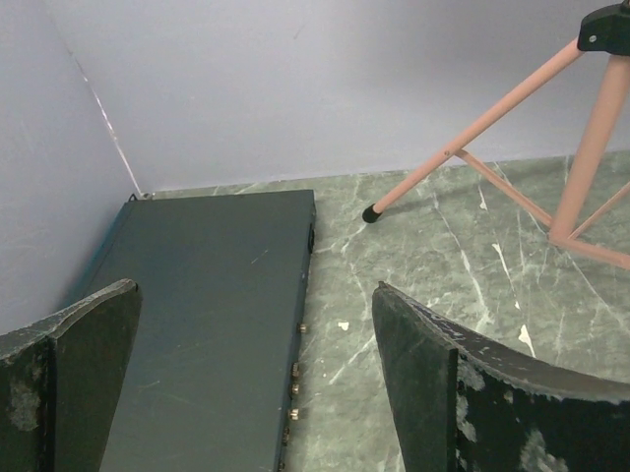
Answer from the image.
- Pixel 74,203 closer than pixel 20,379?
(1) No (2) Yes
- (1) No
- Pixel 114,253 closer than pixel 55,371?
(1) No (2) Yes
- (1) No
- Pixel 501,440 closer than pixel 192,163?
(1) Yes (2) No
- (1) Yes
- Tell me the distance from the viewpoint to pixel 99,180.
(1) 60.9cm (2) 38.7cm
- (1) 60.9cm
